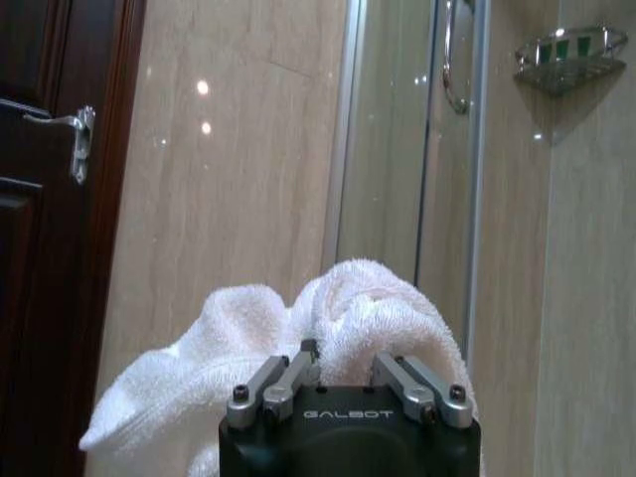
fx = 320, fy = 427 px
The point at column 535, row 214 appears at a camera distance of 1239 millimetres.
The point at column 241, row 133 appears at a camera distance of 850 millimetres.
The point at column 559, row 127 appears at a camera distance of 1279 millimetres.
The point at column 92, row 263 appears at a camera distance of 708 millimetres.
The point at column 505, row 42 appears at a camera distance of 1219 millimetres.
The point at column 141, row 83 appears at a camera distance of 771 millimetres.
